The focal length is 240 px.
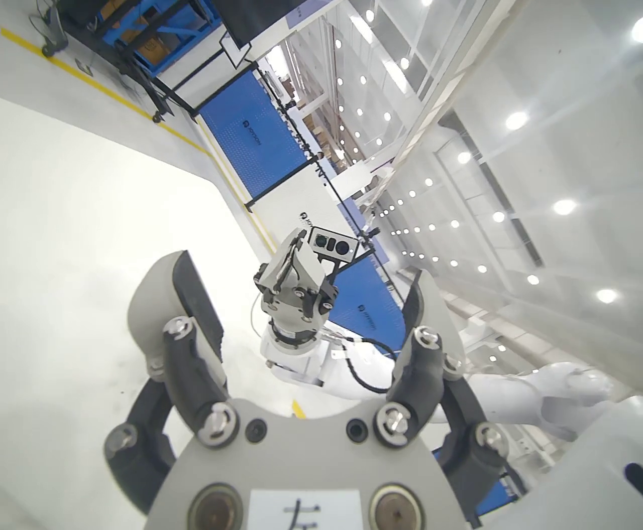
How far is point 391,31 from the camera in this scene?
3587 mm

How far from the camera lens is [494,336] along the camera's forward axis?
4942 millimetres

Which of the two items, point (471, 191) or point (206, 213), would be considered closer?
point (206, 213)

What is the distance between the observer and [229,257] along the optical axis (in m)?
0.568

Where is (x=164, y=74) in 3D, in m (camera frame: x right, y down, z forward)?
(-1.557, -2.020, 2.377)

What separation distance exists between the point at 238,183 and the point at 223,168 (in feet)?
0.858

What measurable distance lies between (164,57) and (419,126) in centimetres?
387.9

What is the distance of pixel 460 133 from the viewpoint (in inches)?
157.39

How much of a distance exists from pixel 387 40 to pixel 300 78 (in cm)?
219.1

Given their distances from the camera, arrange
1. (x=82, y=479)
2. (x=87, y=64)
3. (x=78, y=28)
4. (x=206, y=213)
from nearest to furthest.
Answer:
(x=82, y=479) < (x=206, y=213) < (x=78, y=28) < (x=87, y=64)

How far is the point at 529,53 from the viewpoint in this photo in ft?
8.289

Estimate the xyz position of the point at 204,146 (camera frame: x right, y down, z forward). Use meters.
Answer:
(-1.349, -1.506, 2.965)

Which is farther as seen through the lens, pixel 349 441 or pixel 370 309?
pixel 370 309

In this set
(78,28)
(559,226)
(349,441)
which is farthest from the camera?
(559,226)

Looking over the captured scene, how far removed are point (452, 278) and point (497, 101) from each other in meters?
4.246

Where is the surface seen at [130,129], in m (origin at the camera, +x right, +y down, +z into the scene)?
(-1.351, -1.012, 1.698)

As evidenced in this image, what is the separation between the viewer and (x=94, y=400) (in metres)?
0.193

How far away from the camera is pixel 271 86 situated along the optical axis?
120.11 inches

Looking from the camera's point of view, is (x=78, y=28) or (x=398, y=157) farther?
(x=398, y=157)

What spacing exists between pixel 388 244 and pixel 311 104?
3.946 metres

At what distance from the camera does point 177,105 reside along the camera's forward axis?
2796 millimetres

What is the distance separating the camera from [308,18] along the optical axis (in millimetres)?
2697

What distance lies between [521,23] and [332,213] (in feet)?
10.404
